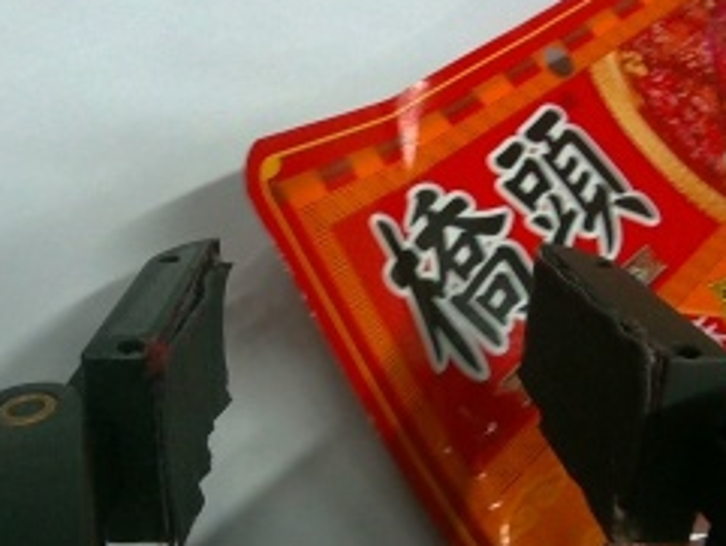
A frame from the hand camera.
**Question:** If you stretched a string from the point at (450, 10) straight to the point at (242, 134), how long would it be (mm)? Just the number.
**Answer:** 72

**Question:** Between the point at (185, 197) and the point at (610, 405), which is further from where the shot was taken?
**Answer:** point at (185, 197)

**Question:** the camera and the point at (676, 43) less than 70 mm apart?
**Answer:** No

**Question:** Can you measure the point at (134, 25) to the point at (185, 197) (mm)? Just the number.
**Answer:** 43

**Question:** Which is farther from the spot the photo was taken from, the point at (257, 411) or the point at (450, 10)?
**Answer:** point at (450, 10)

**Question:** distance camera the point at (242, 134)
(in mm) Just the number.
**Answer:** 129

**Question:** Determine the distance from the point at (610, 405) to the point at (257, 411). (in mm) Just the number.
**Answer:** 54

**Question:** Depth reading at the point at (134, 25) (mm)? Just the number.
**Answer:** 133

